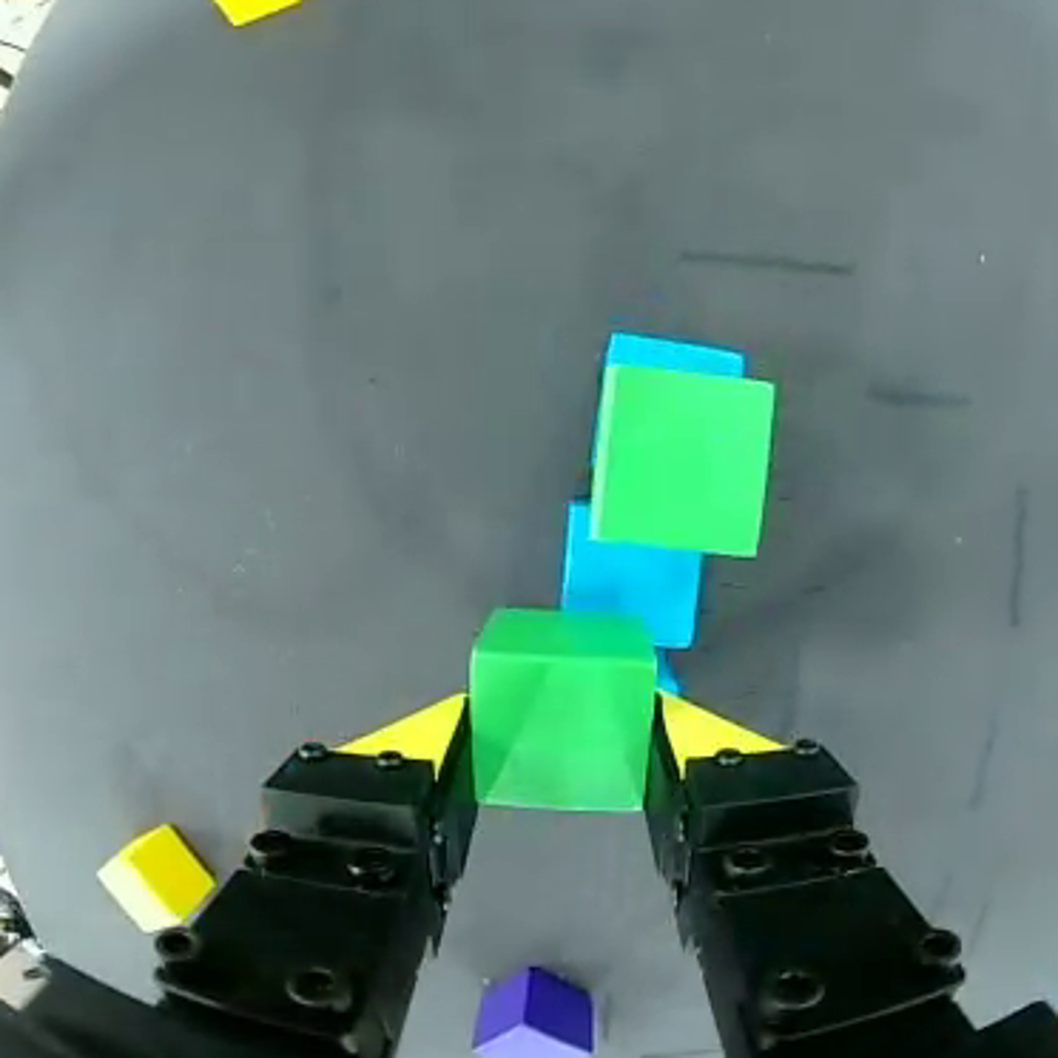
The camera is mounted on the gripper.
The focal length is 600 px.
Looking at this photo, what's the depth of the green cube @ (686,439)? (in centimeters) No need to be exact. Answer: about 10 cm
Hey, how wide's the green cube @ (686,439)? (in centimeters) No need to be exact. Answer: about 3 cm
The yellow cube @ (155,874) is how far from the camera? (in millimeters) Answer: about 138 mm
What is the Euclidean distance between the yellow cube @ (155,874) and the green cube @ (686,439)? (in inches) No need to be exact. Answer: about 9 in
